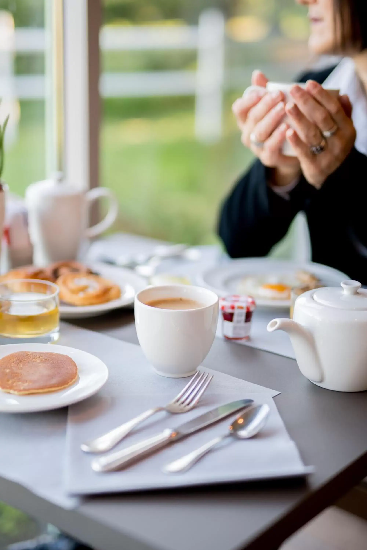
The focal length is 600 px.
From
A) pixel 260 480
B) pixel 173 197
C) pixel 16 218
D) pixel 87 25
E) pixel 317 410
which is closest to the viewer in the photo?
pixel 260 480

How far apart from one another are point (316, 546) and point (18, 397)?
2.08 feet

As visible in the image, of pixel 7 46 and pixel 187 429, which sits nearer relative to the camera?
pixel 187 429

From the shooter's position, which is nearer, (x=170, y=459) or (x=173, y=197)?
(x=170, y=459)

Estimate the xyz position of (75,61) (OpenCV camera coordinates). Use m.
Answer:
(-0.30, -0.59, 1.66)

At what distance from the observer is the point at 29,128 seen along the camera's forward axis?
1930mm

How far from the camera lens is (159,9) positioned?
5.43 metres

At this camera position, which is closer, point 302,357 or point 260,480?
point 260,480

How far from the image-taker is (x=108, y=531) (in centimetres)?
46

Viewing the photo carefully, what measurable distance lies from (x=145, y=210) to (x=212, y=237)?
2.06ft

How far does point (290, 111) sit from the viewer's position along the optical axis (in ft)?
3.37

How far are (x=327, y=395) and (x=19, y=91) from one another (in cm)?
156

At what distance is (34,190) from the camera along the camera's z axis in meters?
1.16

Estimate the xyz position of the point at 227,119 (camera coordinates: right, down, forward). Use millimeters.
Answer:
(386, -1370, 5301)

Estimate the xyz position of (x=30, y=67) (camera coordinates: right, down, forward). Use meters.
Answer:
(-0.48, -0.65, 1.87)

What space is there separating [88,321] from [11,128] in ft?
3.00

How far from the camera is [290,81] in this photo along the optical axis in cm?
422

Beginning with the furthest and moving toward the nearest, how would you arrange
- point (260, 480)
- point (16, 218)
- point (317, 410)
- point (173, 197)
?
point (173, 197) > point (16, 218) > point (317, 410) > point (260, 480)

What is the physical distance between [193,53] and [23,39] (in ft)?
12.0

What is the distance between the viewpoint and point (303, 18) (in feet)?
16.2

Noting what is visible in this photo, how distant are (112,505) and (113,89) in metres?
5.03

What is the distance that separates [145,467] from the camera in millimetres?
531

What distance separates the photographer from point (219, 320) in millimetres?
937
